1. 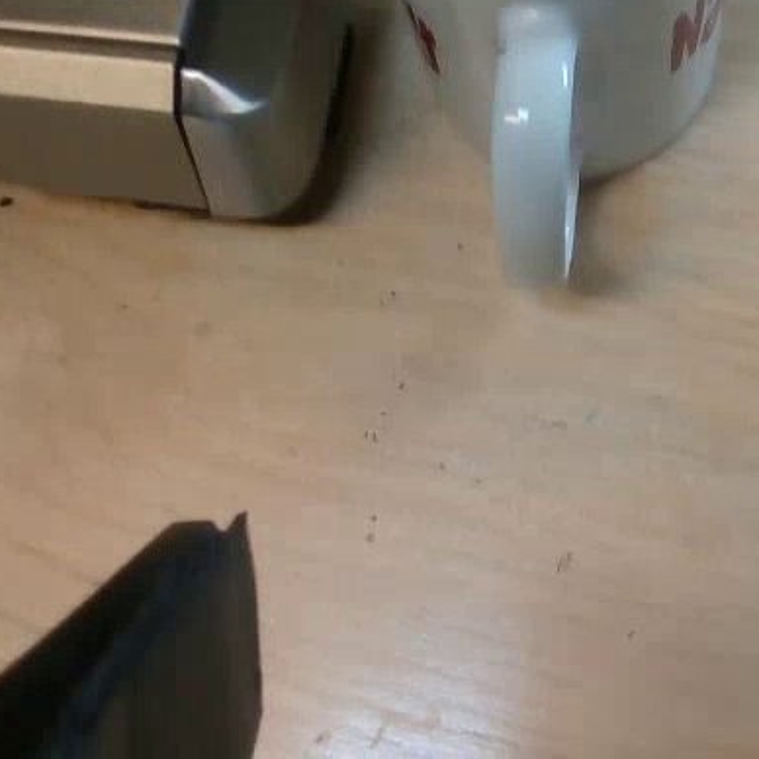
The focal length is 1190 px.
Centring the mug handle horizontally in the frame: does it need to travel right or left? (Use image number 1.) left
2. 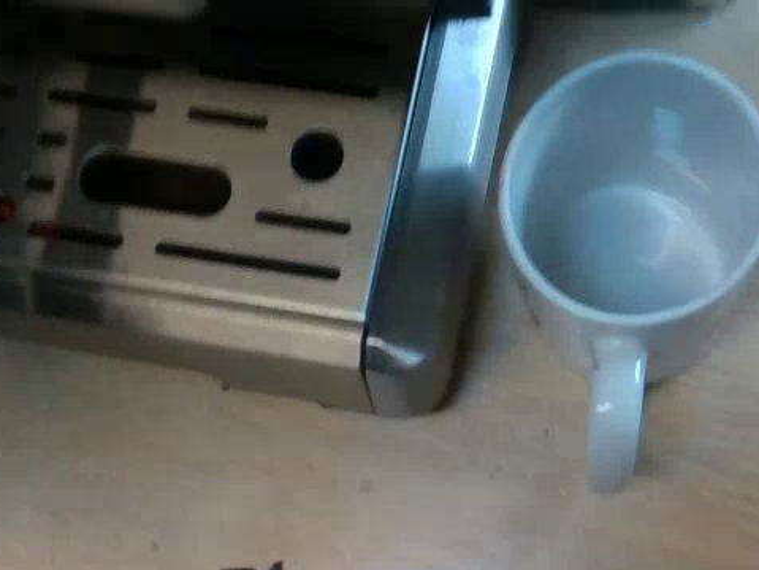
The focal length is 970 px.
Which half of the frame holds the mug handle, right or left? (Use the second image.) right
